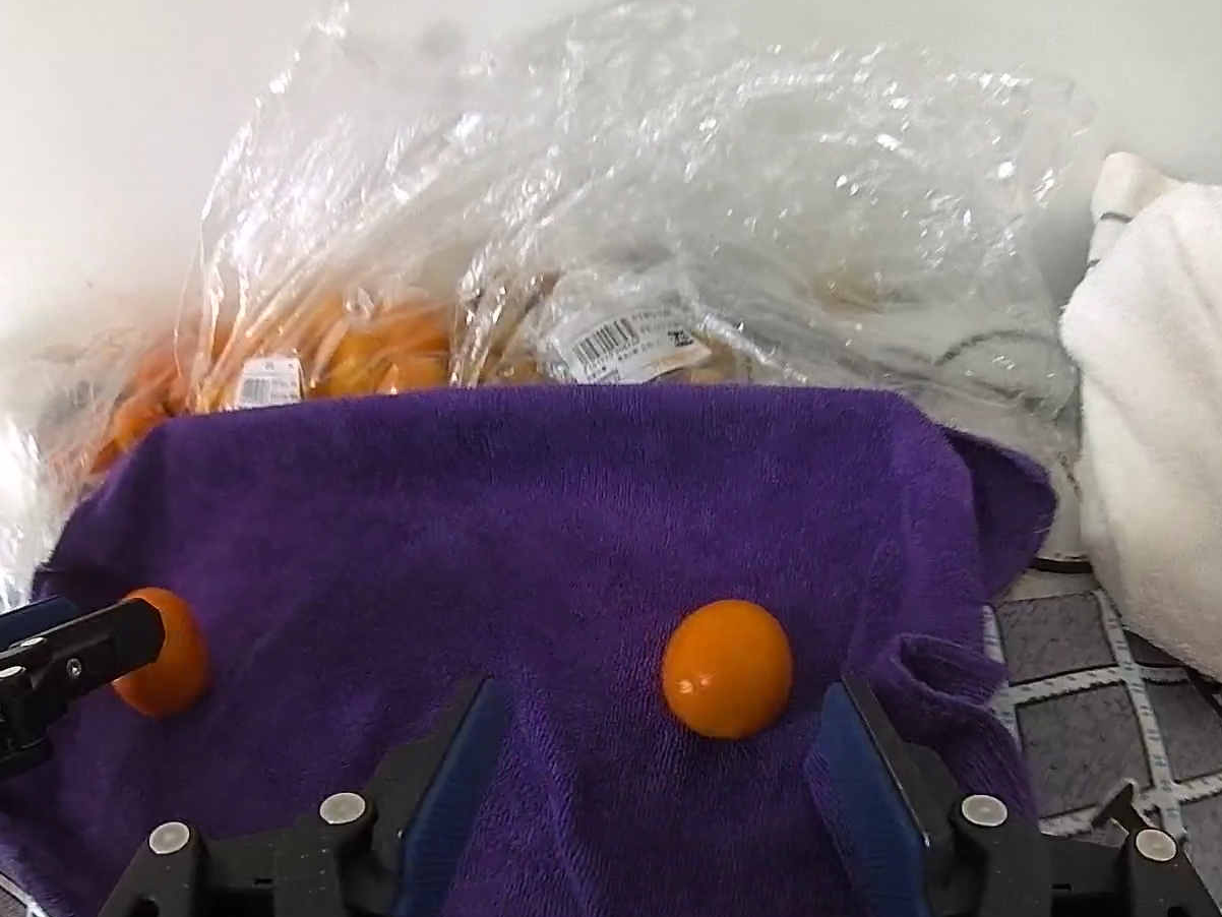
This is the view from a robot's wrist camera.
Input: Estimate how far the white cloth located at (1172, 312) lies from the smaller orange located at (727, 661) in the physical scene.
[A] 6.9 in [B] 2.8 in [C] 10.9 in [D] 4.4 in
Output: [A] 6.9 in
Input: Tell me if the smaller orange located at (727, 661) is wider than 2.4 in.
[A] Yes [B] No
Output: [B] No
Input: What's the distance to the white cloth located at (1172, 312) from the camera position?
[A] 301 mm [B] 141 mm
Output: [B] 141 mm
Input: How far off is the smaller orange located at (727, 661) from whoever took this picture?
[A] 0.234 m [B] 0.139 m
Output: [B] 0.139 m
